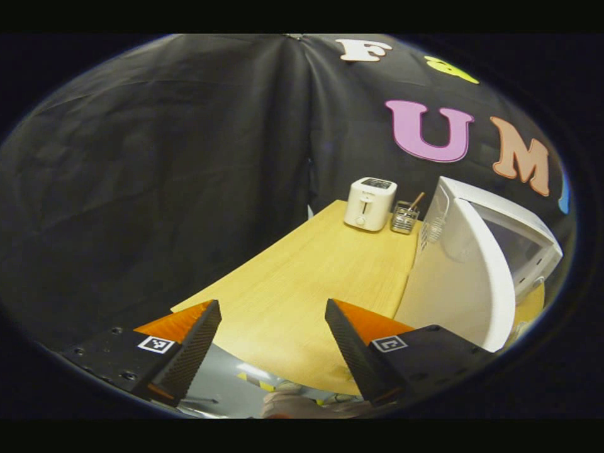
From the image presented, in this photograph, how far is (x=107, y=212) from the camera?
10.96 inches

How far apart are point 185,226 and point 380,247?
1.695 ft

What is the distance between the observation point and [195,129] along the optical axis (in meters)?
0.388

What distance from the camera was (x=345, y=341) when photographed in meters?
0.100

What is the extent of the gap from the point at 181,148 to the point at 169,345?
478mm

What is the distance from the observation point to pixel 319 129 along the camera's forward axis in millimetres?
696

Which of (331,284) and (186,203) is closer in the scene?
(331,284)

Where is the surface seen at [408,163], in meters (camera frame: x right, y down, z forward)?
(0.386, -0.251, 0.612)

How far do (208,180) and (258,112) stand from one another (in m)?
0.282

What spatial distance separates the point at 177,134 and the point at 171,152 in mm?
52

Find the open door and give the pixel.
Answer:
[462, 277]

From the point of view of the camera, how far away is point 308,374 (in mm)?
201

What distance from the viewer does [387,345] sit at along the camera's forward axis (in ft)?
0.232

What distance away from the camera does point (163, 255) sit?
42.8cm

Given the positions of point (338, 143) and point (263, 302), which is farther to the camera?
point (338, 143)

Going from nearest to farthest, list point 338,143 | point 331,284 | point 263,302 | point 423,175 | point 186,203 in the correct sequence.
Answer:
point 263,302 < point 331,284 < point 186,203 < point 423,175 < point 338,143

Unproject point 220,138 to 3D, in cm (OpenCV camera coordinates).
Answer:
(-20.6, -26.6, 45.1)

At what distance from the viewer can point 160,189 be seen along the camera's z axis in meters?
0.374
